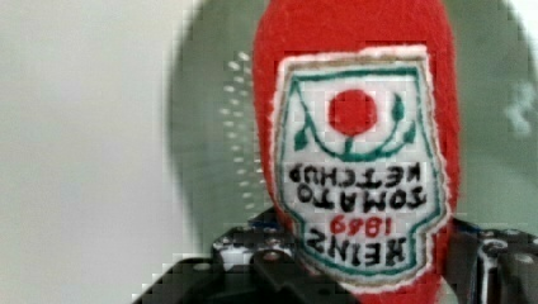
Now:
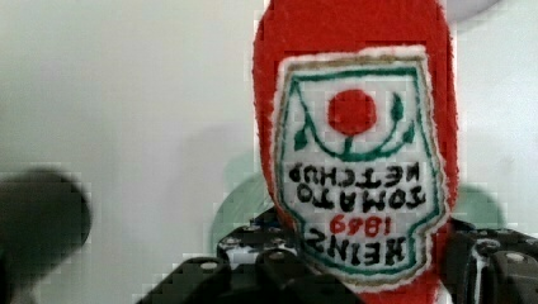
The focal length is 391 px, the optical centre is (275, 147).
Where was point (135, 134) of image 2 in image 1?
out of view
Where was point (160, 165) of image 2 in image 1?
out of view
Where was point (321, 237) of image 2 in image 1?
moved
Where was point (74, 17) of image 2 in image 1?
out of view
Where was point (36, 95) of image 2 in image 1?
out of view
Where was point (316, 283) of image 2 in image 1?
on the gripper
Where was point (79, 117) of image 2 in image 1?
out of view
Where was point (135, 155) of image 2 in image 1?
out of view
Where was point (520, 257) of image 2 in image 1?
on the gripper
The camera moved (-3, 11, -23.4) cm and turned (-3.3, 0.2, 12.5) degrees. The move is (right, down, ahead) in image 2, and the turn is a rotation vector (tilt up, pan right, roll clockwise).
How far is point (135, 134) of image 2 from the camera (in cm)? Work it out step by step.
Same point in image 1: out of view, so can't triangulate
Depth ≈ 45.8 cm
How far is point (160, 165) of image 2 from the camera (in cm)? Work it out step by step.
Same point in image 1: out of view, so can't triangulate
Depth ≈ 45.8 cm
